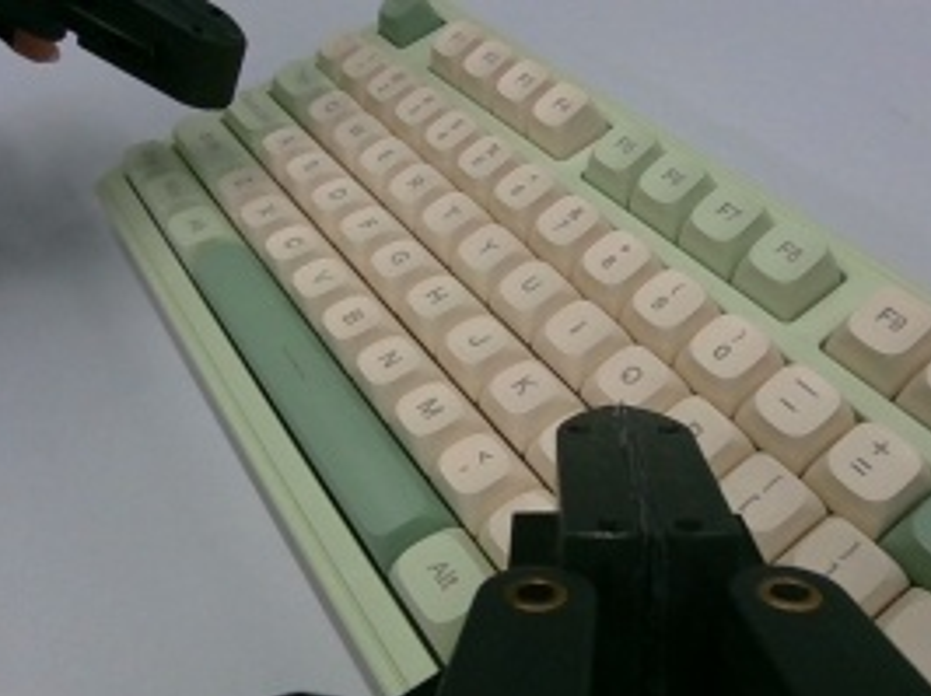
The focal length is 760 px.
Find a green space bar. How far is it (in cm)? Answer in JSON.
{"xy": [390, 505], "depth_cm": 15.5}
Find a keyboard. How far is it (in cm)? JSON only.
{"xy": [446, 257], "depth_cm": 19.9}
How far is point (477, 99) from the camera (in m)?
0.237
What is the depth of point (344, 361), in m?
0.183
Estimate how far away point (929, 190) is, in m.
0.230
